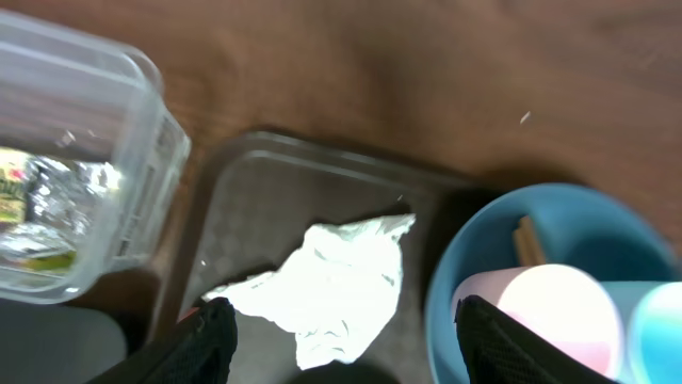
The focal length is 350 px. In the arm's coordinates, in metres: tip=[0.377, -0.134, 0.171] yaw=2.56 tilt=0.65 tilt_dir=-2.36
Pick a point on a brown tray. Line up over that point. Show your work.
Brown tray: at (282, 182)
Where the gripper would land: (306, 277)
Error right in the picture ≈ -0.020 m
Error up in the picture ≈ 0.072 m
Picture right, in the arm's axes = (cos(yaw), sin(yaw)) = (cos(2.56), sin(2.56)) = (-0.836, 0.549)
Picture up, in the arm's axes = (-sin(yaw), cos(yaw)) = (-0.549, -0.836)
Move = error right × picture right + error up × picture up = -0.020 × (-0.836, 0.549) + 0.072 × (-0.549, -0.836) = (-0.023, -0.071) m
Goal = tip + move = (0.377, -0.134) + (-0.023, -0.071) = (0.354, -0.205) m
Length of the move = √((-0.023)² + (-0.071)²) = 0.075 m
Lined up already (within 0.02 m)? 0.075 ≥ 0.02, so no
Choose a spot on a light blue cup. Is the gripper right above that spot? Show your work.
Light blue cup: at (598, 239)
Where the gripper would land: (306, 277)
Error right in the picture ≈ 0.232 m
Error up in the picture ≈ 0.031 m
Picture right, in the arm's axes = (cos(yaw), sin(yaw)) = (cos(2.56), sin(2.56)) = (-0.836, 0.549)
Picture up, in the arm's axes = (-sin(yaw), cos(yaw)) = (-0.549, -0.836)
Move = error right × picture right + error up × picture up = 0.232 × (-0.836, 0.549) + 0.031 × (-0.549, -0.836) = (-0.211, 0.101) m
Goal = tip + move = (0.377, -0.134) + (-0.211, 0.101) = (0.166, -0.033) m
Length of the move = √((-0.211)² + 0.101²) = 0.234 m
Lined up (within 0.02 m)? 0.234 ≥ 0.02, so no
